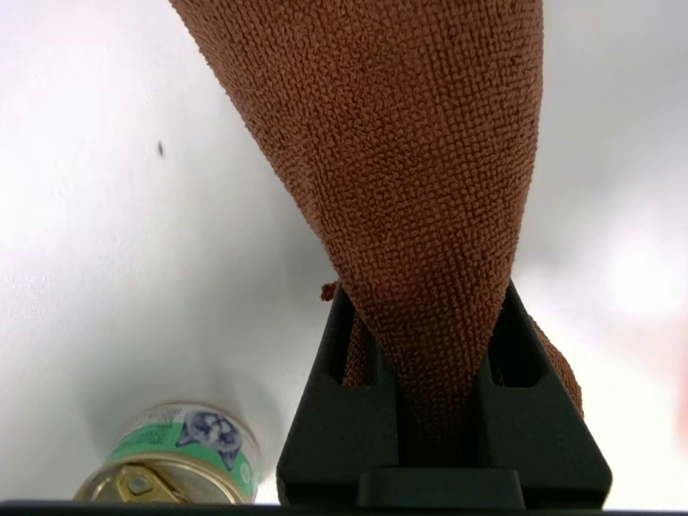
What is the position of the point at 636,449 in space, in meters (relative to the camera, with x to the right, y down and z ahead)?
(0.145, 0.095, 0.219)

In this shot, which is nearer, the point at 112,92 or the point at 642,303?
the point at 112,92

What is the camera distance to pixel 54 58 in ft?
0.538

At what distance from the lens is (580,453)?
0.061 meters

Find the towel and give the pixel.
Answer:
(408, 164)

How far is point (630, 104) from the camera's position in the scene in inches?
6.77

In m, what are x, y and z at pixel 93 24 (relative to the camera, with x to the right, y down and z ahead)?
(-0.084, -0.079, 0.161)

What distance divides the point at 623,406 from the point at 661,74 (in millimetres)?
148

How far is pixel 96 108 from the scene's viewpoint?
0.554ft

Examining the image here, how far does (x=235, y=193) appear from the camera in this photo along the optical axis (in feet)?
0.586

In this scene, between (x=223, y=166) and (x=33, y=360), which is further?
(x=33, y=360)

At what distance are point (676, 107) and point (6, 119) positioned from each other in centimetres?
24.7

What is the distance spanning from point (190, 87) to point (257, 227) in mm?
55

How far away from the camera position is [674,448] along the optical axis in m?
0.219

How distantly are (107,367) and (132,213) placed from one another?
67mm

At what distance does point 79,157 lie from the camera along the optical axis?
17.4 cm

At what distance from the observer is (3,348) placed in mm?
194

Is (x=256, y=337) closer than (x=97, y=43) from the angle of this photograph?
No
